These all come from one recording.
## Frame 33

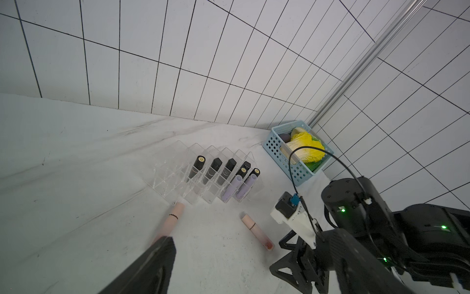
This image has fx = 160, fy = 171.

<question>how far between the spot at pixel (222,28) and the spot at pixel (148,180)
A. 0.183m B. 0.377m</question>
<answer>B</answer>
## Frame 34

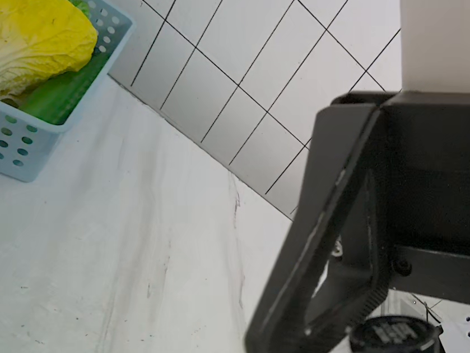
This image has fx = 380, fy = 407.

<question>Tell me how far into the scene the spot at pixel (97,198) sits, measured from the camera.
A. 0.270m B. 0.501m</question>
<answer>B</answer>
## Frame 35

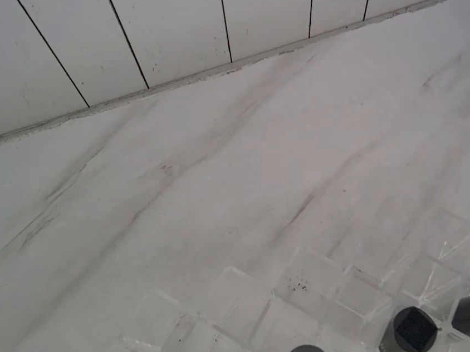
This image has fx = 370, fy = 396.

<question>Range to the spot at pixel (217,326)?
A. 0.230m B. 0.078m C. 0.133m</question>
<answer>A</answer>
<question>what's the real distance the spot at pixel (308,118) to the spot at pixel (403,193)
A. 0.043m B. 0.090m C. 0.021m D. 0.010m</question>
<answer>B</answer>
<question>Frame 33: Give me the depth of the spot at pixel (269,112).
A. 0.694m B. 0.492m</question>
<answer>A</answer>
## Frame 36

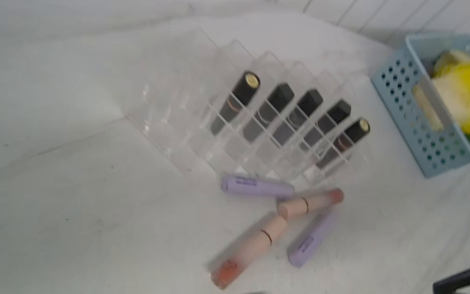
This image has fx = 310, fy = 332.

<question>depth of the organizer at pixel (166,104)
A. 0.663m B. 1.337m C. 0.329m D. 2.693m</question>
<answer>C</answer>
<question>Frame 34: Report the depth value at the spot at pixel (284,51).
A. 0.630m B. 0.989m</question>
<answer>A</answer>
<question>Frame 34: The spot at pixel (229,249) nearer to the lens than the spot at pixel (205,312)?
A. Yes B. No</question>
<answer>B</answer>
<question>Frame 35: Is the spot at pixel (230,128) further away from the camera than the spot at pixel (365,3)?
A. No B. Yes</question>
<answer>A</answer>
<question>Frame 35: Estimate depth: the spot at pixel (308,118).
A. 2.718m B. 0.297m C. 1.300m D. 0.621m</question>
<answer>B</answer>
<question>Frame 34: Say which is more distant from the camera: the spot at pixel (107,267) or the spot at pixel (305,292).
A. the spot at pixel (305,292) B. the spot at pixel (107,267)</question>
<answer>B</answer>
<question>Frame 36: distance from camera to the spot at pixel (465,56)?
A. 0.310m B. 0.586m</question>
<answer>B</answer>
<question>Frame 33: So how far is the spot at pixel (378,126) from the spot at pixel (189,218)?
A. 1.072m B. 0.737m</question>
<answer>B</answer>
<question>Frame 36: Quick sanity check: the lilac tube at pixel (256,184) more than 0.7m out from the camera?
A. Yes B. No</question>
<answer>B</answer>
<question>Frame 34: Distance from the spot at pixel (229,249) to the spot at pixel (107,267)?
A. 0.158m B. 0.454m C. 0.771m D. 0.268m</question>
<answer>A</answer>
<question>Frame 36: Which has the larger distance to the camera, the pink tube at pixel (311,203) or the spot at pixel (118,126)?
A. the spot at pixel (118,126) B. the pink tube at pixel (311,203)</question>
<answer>B</answer>
